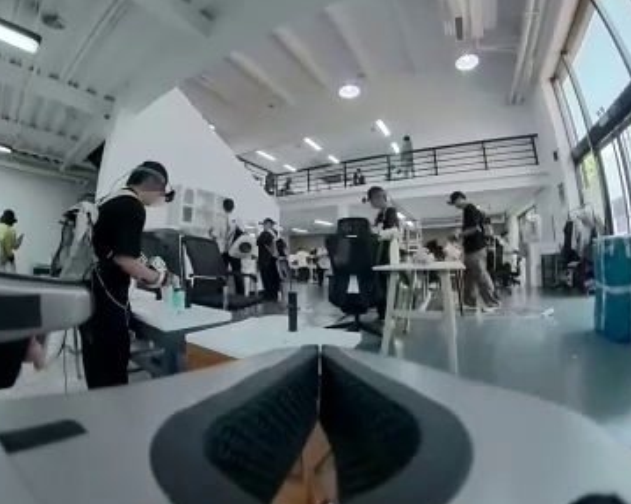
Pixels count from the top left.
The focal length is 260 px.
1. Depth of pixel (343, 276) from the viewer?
2.47 meters
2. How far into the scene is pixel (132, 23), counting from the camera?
1.45 meters
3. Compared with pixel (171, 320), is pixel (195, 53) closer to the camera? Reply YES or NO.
NO
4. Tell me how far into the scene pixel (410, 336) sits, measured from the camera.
2.67 meters
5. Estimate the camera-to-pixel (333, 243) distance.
2.47 meters
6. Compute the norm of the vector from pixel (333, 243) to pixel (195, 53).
2.06 meters
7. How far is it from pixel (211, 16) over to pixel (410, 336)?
3.48 meters
